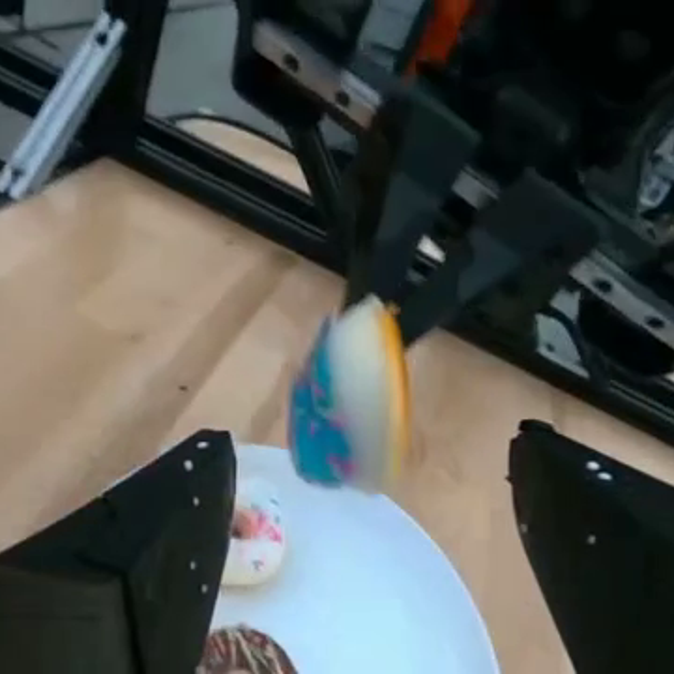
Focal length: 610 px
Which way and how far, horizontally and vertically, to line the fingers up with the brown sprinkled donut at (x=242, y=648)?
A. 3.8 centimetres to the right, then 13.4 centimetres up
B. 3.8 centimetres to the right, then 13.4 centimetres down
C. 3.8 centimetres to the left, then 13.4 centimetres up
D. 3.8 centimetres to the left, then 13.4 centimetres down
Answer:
D.
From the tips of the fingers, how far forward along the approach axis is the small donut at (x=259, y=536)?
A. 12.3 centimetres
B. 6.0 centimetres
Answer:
A.
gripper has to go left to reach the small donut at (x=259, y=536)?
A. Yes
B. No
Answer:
A.
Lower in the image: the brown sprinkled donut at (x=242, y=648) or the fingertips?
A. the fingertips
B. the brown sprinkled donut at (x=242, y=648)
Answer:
B.
